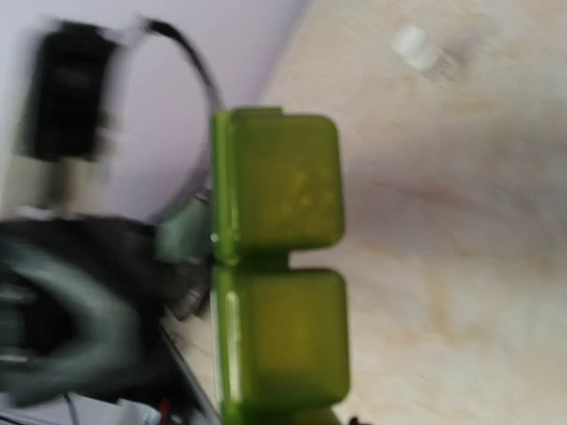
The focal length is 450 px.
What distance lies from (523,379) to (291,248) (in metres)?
0.223

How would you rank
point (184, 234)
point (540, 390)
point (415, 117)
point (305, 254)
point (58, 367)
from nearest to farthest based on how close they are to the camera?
point (58, 367), point (540, 390), point (415, 117), point (305, 254), point (184, 234)

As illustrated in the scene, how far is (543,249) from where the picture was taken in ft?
0.833

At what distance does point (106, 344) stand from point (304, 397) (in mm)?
57

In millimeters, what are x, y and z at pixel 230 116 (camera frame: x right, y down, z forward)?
(-9, -18, 83)

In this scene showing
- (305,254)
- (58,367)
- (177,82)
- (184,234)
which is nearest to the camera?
(58,367)

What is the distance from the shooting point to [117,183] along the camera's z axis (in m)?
0.760

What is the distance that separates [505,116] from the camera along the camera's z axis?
321 millimetres

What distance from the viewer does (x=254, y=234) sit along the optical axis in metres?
0.078

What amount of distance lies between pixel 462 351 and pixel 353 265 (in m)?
0.145

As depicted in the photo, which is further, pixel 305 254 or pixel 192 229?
pixel 192 229

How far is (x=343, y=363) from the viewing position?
0.246ft

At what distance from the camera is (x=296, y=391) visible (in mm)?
74

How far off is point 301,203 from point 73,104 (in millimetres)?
121

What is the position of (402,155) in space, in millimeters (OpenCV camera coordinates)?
(114, -53, 409)

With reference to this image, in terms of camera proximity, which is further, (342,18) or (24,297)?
(342,18)

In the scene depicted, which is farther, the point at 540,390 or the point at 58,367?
the point at 540,390

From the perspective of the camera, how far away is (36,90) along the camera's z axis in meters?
0.150

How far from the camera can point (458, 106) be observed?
1.216 ft

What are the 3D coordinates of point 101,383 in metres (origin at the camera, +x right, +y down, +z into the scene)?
(-0.047, 0.045, 0.110)

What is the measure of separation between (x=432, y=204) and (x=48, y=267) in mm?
298

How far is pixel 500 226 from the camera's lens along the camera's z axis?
289mm
